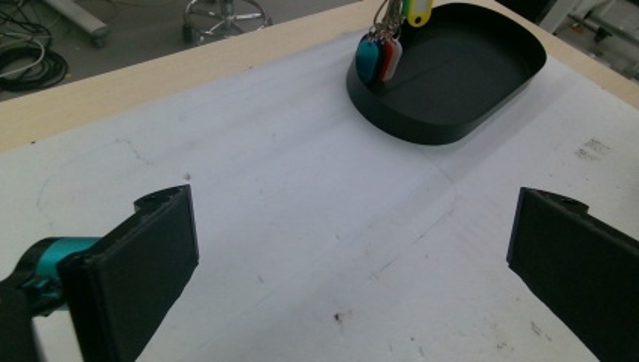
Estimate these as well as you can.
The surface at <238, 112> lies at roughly 12.2 inches from the camera.
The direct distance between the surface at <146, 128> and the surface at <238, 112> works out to 3.2 inches.
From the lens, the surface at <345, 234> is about 10.0 inches away.
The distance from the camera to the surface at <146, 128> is 11.1 inches.
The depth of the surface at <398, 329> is 8.7 inches.
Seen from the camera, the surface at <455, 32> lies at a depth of 18.1 inches.
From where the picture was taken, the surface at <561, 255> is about 3.0 inches away.
